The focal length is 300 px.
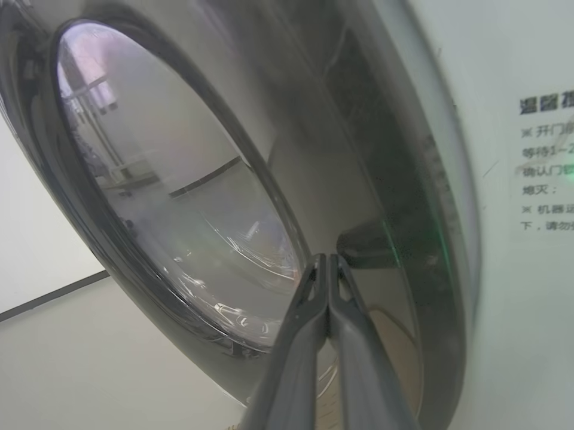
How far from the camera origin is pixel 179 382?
2.402 feet

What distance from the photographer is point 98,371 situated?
0.873 metres

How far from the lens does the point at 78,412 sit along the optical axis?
770 millimetres

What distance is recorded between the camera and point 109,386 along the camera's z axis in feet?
2.668

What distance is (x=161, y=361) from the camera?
0.821 m

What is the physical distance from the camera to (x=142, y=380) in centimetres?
78.4

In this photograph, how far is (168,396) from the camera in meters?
0.705
